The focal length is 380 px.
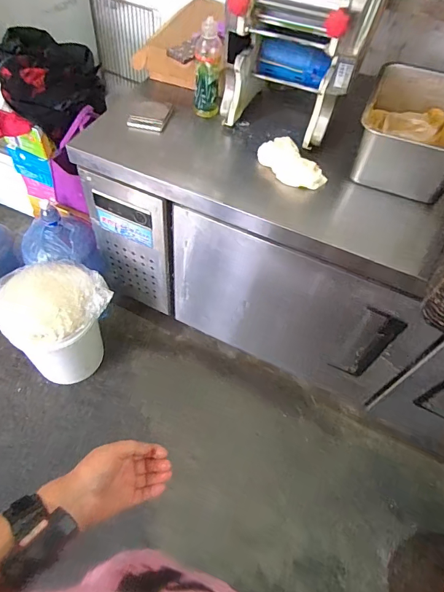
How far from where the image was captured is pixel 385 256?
3.481 feet

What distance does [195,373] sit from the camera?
4.940 ft

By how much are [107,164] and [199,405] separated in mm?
902

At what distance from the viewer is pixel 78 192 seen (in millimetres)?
1219

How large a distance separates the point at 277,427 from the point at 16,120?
55.59 inches

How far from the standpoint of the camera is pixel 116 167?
105.7 cm

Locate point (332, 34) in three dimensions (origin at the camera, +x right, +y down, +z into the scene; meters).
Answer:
(0.221, -0.529, 0.832)

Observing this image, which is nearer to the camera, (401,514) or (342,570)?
(342,570)

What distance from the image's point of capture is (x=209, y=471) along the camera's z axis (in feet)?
4.423

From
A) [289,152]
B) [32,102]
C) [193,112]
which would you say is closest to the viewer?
[289,152]

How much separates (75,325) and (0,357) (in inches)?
21.63

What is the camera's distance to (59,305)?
111.5 cm

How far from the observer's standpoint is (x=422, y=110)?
1088 millimetres

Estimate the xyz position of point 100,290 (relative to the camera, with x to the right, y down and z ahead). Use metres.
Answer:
(-0.384, -0.017, 1.178)

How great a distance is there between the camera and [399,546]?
4.092 ft

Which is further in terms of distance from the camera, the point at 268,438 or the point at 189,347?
the point at 189,347

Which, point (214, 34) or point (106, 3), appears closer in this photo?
point (214, 34)

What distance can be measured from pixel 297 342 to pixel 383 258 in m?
0.530

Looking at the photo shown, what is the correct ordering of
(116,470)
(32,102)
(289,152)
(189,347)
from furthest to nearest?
(189,347) > (32,102) > (289,152) > (116,470)

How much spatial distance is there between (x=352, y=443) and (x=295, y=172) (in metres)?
0.956

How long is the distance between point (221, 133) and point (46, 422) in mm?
1168

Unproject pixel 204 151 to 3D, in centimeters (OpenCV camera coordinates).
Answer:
(-5.8, -43.2, 118.3)

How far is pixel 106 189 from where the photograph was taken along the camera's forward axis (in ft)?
3.660
